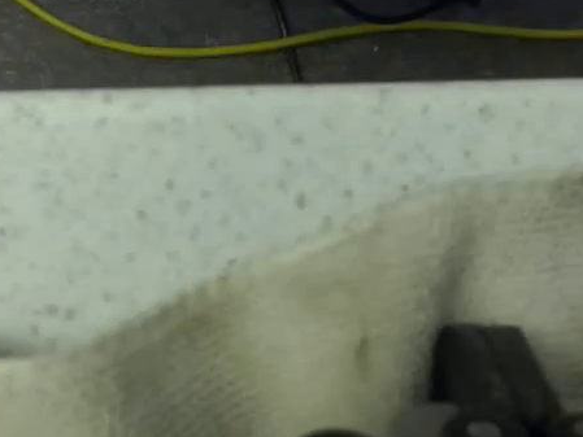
How far off is the spot at (x=92, y=320) from whoever took this picture? It's about 0.170 meters away.
How far off is the spot at (x=483, y=182) from whoever took this picture? It's about 0.173 meters away.
How far off is the spot at (x=573, y=29) from whoever took this picture? It's about 1.075 meters away.
How far off is the spot at (x=217, y=18) from whoever took this picture? It's about 1.089 meters away.
How far off is the spot at (x=173, y=297) from whoever took this picture? It's about 0.172 meters away.
How far off is the spot at (x=316, y=336) from whoever took this picture? It's about 0.166 meters away.
What is the true 3D distance from the spot at (x=483, y=182) to the spot at (x=173, y=297)? ~0.060 meters
